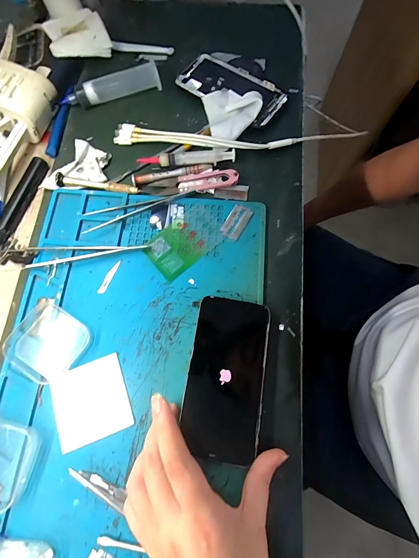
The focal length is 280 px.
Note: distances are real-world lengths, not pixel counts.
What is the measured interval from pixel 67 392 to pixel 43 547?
0.119 metres

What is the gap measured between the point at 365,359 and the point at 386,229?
3.095ft

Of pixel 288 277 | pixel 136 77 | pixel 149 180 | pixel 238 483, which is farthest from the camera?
pixel 136 77

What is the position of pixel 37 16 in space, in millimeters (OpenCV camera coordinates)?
(-243, -372, 395)

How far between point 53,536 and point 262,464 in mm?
185

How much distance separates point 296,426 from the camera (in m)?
0.257

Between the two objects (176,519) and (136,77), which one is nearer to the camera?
(176,519)

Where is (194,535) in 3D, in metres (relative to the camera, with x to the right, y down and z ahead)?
(-0.010, 0.164, 0.179)

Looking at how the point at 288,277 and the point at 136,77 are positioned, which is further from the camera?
the point at 136,77

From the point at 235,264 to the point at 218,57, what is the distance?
11.85 inches

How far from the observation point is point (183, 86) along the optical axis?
36.9cm

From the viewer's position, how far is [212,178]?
32.9 centimetres

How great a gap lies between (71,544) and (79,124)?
44.3cm

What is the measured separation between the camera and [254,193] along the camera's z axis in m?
0.328

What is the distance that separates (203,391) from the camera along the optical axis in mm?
447

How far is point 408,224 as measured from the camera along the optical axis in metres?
1.044

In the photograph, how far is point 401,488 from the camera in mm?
293

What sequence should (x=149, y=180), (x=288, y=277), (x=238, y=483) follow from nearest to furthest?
(x=238, y=483), (x=288, y=277), (x=149, y=180)

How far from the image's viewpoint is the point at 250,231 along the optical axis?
30.9cm

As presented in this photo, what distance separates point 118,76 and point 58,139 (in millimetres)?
113

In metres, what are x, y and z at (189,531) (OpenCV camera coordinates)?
(-0.013, 0.163, 0.180)

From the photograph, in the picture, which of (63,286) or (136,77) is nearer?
(63,286)

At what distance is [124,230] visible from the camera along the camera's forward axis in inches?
12.42
